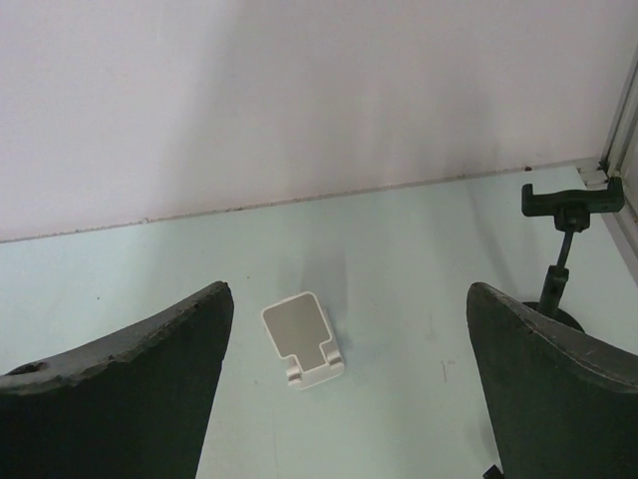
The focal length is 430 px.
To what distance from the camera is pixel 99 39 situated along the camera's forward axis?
556mm

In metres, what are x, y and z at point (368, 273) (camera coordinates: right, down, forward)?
(0.071, 0.049, 0.603)

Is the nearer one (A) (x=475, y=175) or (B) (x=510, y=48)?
(B) (x=510, y=48)

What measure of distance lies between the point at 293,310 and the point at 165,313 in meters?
0.37

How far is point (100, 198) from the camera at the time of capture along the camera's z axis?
0.77m

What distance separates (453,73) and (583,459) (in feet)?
1.87

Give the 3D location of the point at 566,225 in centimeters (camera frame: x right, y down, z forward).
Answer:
(20.5, -1.2, 33.9)

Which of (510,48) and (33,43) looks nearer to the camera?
(510,48)

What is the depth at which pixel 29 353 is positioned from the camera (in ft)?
2.17

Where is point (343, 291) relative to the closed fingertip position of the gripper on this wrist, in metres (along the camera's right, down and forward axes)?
(0.025, 0.054, 0.445)

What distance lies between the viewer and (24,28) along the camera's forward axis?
21.75 inches

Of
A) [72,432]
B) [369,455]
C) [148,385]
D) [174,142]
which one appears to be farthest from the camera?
[174,142]

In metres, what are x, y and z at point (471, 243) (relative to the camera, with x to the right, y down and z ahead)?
(0.215, 0.006, 0.593)

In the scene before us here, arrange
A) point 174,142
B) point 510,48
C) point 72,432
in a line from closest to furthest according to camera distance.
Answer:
1. point 72,432
2. point 510,48
3. point 174,142

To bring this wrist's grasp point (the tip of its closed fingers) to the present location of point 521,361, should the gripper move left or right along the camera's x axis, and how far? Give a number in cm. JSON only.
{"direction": "right", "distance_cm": 3.8}

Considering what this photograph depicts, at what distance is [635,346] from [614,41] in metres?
0.38

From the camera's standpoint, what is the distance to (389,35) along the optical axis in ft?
1.74

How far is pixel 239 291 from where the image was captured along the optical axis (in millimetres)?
639

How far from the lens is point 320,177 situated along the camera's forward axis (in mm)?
710

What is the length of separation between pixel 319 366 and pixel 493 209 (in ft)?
1.14

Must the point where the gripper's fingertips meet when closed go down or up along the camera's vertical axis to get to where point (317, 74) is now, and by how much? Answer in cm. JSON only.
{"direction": "up", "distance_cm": 23.8}

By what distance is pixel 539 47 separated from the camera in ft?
1.73

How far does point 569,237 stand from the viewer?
0.35 metres

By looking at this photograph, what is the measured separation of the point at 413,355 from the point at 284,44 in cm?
41.9

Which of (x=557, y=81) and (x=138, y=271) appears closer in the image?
(x=557, y=81)

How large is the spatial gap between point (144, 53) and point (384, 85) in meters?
0.32

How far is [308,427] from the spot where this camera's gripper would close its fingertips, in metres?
0.39
